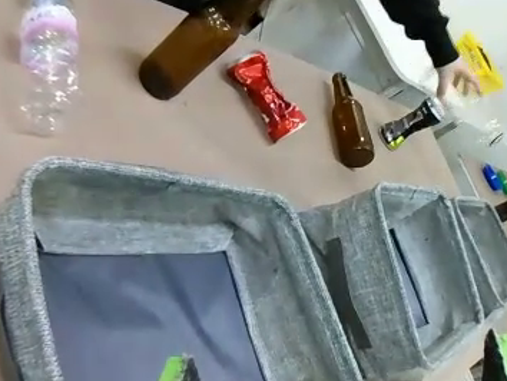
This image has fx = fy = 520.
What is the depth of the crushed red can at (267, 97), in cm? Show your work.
Physical size ~ 11.7 cm
Edges: (242, 57), (290, 132)
Size in pixels = sqrt((290 - 242)**2 + (132 - 57)**2) = 89 px
Depth = focal length * physical size / size in pixels = 520 * 11.7 / 89 = 68.4 cm
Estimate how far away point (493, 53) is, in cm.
318.6
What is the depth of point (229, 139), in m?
0.61
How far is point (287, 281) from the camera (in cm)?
50.1
